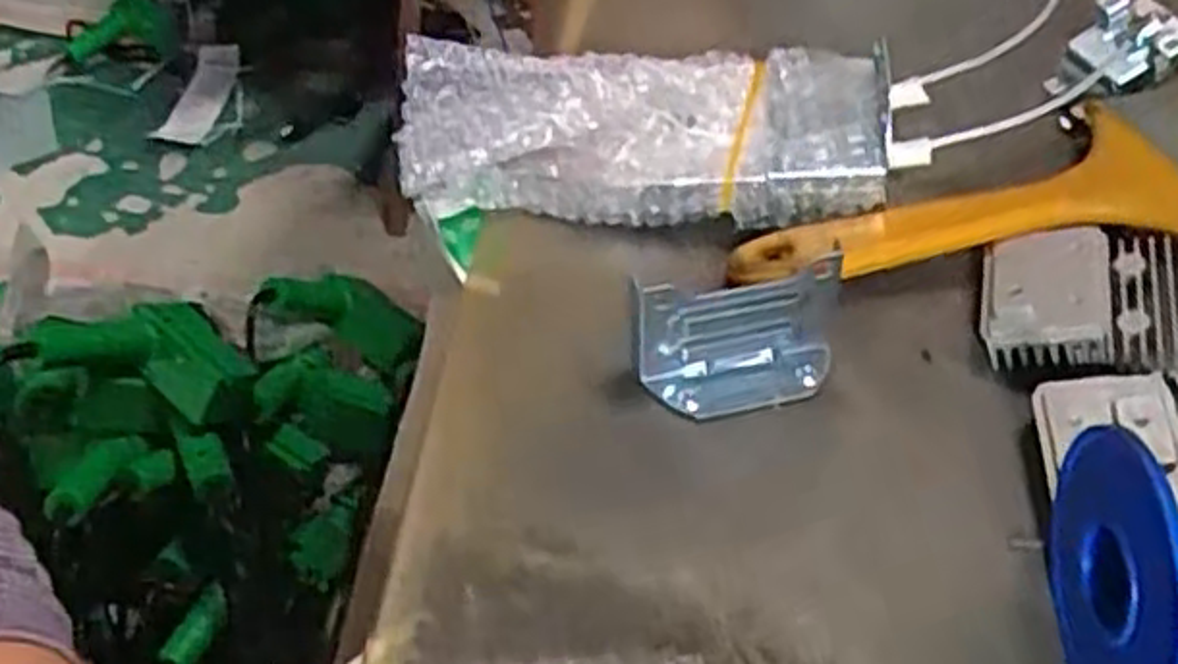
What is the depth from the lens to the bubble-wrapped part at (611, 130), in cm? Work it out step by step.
Edges: (397, 130), (886, 143)
Physical size across the line of sight ~ 15.8 cm
Size in pixels = sqrt((886 - 397)**2 + (143 - 130)**2) = 489 px
Focal length ~ 1130 px
Distance from the camera = focal length * physical size / size in pixels = 1130 * 15.8 / 489 = 36.5 cm
